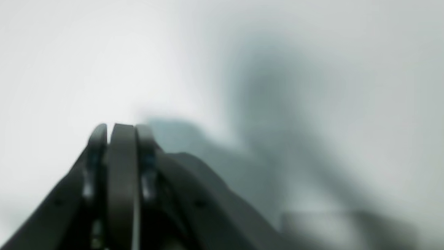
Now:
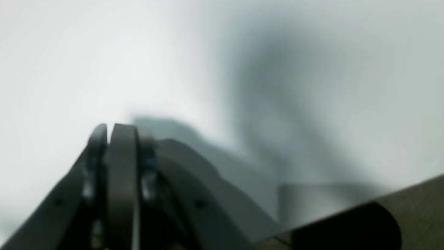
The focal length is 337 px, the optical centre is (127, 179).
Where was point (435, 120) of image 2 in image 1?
[414, 217]
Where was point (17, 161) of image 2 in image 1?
hidden
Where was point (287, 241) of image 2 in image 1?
out of view
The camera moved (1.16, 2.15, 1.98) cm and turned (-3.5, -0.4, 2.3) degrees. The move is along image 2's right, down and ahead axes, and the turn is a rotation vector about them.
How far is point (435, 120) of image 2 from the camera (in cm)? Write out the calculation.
Same point in image 1: (414, 217)
Lens distortion: small
With the camera's turn undone = (414, 217) rotated by (3.5, 0.4, -2.3) degrees = (418, 185)
Parallax in y = 185 − 120 = 65 px
Pixels from centre = 185 − 179 = 6 px
Depth = (focal length × move down − pixels from centre × move ahead) / parallax = (337 × 2.15 − 6 × 1.98) / 65 = (724.55 − 11.88) / 65 = 712.67 / 65 = 11.0 cm
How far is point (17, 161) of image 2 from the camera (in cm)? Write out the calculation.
Same point in image 1: hidden, so can't triangulate
Depth ≈ 15.1 cm
